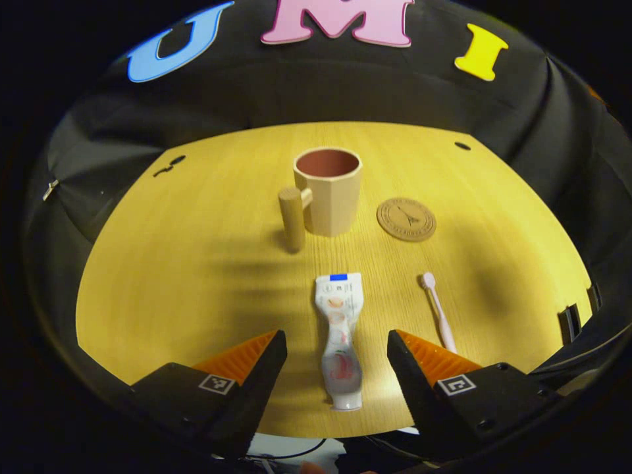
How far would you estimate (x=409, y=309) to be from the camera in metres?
0.206

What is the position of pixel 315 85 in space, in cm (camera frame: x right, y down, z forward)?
(-1.7, -44.6, 41.3)

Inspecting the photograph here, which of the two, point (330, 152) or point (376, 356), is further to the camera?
point (330, 152)

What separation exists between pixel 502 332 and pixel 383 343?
0.552 feet

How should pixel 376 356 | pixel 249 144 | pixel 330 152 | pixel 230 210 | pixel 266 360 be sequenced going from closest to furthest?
pixel 266 360
pixel 376 356
pixel 330 152
pixel 230 210
pixel 249 144

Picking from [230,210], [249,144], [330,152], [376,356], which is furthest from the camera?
[249,144]

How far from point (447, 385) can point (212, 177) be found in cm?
49.2

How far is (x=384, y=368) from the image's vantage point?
0.543ft

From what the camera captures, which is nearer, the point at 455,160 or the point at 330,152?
the point at 330,152

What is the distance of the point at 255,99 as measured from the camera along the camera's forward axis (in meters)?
0.437

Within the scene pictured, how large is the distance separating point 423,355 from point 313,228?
21.0 centimetres

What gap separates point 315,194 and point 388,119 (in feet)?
1.603

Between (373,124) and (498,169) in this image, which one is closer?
(498,169)

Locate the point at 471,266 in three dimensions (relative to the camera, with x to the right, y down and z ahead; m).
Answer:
(0.210, 0.046, 0.227)

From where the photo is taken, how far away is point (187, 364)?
0.567 ft

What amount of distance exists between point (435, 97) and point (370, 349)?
0.686 meters

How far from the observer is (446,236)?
10.28 inches

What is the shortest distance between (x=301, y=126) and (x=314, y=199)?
43.2 centimetres

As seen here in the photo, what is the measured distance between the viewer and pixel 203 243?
288mm

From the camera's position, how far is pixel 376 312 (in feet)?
0.676

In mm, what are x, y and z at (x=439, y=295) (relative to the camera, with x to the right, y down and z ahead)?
(144, 79, 209)

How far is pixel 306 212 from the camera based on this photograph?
0.252m

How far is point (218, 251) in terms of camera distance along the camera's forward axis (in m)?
0.277
